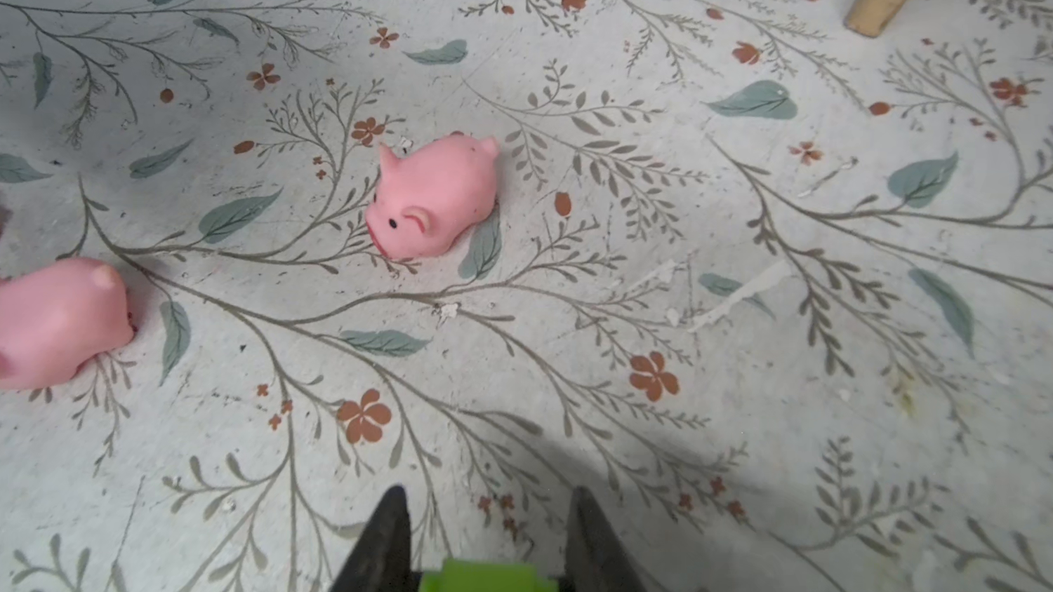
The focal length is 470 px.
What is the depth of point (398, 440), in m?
0.14
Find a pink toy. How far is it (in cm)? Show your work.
Pixel: (44, 320)
Edge pixels: (40, 270), (51, 385)
Apparent size = sqrt((51 - 40)^2 + (385 - 270)^2) = 116 px
Real size: about 3.3 cm
Distance from the camera = focal length * real size / apparent size = 470 * 3.3 / 116 = 13.4 cm
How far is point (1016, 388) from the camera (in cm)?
13.7
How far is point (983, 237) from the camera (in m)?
0.16
